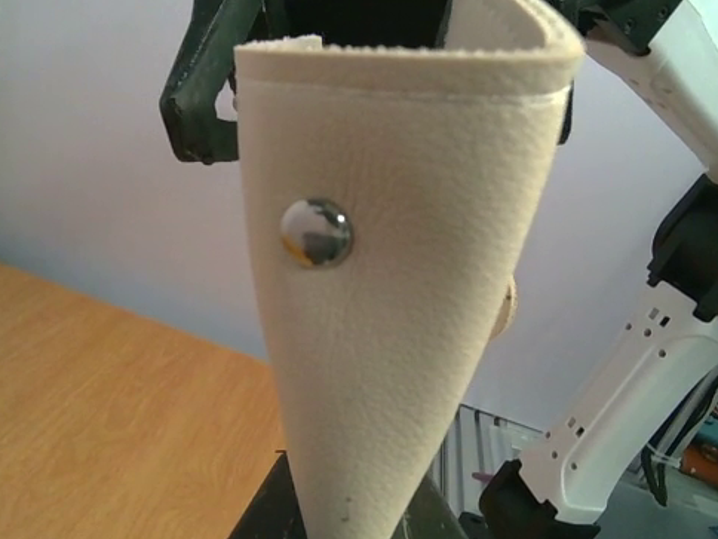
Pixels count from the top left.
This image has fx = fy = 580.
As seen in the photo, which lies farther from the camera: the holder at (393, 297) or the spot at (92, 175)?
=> spot at (92, 175)
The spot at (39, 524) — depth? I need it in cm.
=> 46.4
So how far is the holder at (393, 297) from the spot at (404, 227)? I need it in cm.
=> 0.7
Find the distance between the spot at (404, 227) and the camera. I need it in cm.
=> 4.9
